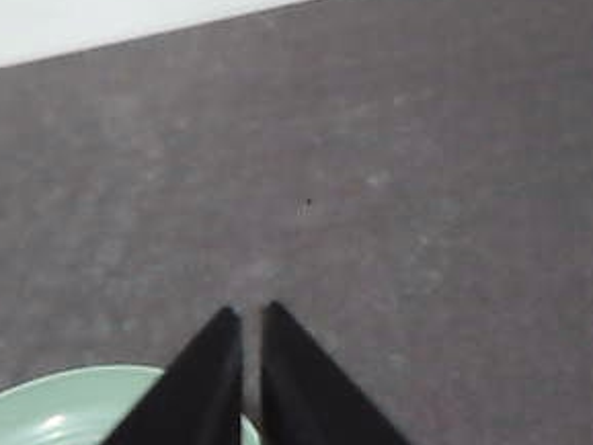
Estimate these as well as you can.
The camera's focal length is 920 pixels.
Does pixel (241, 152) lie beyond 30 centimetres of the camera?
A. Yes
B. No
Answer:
A. Yes
